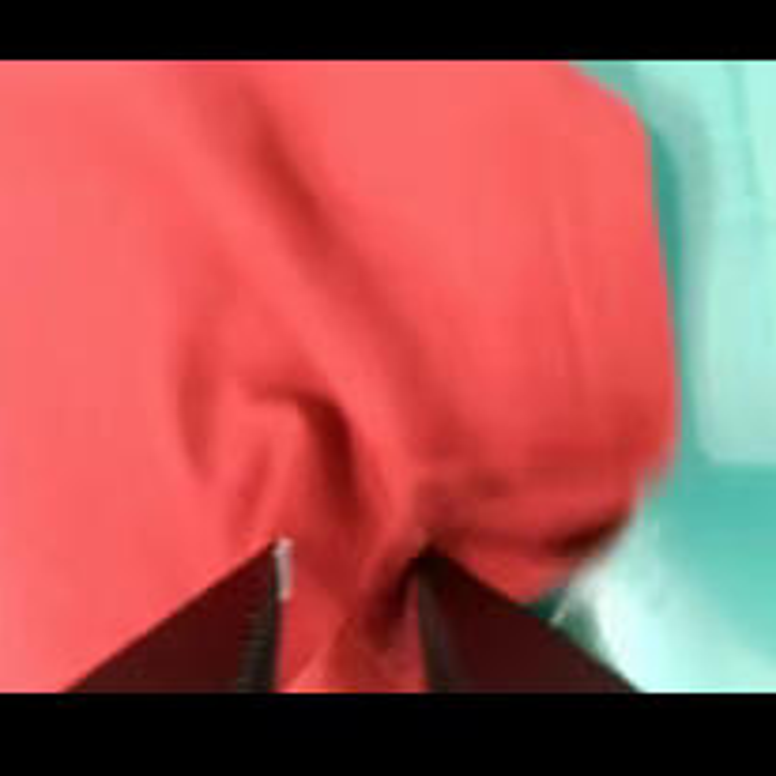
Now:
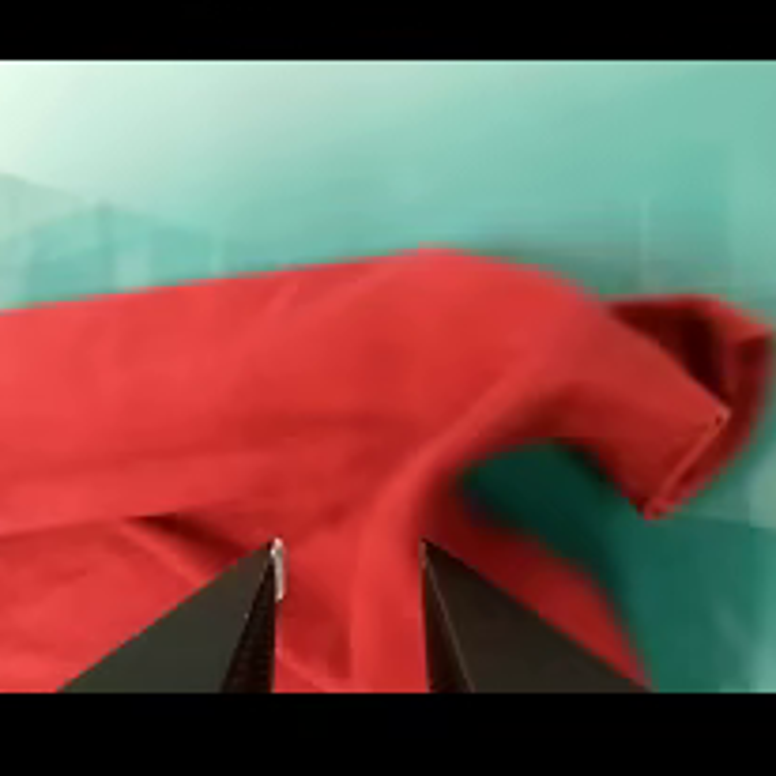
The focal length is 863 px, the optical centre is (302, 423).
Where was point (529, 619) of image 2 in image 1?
on the gripper
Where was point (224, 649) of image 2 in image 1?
on the gripper
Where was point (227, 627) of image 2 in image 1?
on the gripper
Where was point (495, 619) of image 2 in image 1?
on the gripper
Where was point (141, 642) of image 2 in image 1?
on the gripper
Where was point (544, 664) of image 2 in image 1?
on the gripper
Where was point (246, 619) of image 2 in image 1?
on the gripper
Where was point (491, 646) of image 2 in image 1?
on the gripper
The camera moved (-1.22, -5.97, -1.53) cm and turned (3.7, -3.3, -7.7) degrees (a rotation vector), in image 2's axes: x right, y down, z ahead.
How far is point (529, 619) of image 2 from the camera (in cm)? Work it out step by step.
Same point in image 1: it moves with the camera, so can't triangulate
Estimated depth ≈ 12.4 cm
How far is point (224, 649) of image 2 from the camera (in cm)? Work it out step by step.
Same point in image 1: it moves with the camera, so can't triangulate
Estimated depth ≈ 12.1 cm
